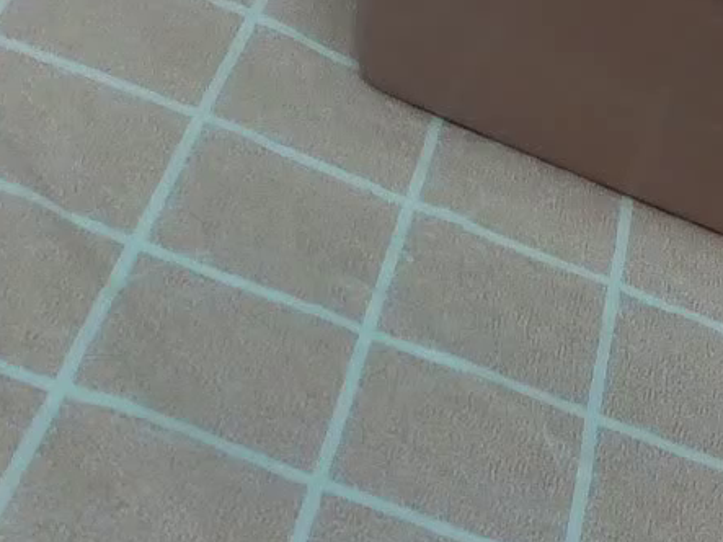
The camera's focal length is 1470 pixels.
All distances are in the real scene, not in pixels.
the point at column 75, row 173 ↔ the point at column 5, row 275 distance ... 0.03 m
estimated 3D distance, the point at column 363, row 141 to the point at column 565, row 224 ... 0.05 m
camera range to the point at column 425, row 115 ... 0.33 m
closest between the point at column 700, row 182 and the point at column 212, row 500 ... The point at column 212, row 500
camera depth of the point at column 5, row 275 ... 0.26 m
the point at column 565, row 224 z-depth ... 0.32 m
